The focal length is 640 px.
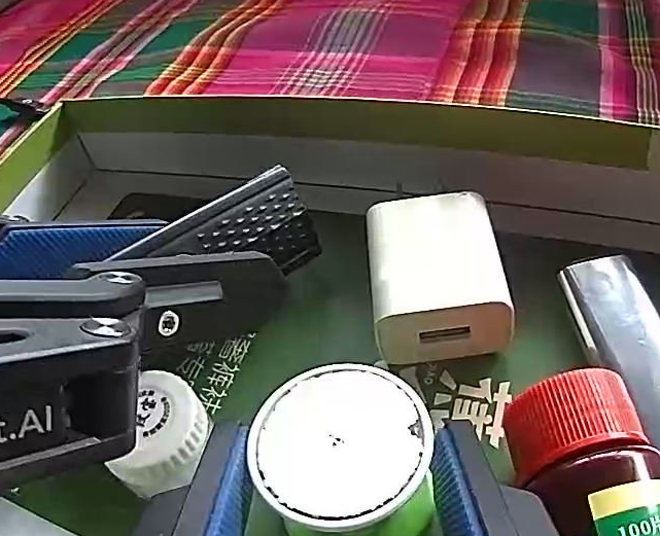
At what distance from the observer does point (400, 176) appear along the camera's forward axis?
191 millimetres

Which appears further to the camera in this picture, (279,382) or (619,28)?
(619,28)

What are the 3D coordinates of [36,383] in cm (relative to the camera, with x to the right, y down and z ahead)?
(-3.6, 1.4, 7.2)

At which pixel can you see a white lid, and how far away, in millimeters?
(347, 465), 107 millimeters

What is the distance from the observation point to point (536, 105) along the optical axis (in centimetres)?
22.5

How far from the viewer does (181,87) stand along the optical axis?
0.903ft

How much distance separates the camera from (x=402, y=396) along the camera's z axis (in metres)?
0.115

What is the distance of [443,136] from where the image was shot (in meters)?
0.177

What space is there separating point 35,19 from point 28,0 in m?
0.069

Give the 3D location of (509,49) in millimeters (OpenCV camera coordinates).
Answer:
(78, -95, 257)

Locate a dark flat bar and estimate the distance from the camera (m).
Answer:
(651, 373), 0.129 m

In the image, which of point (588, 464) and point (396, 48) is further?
point (396, 48)

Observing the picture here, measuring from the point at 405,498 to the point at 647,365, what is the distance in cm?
6.9

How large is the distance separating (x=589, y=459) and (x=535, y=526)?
0.025 m

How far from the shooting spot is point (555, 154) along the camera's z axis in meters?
0.167

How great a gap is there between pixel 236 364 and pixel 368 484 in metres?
0.070

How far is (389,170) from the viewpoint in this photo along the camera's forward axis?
191 mm

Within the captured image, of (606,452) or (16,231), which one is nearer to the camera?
(606,452)

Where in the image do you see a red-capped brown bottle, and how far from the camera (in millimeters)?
[599,465], 101 millimeters

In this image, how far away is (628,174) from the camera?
0.530 ft
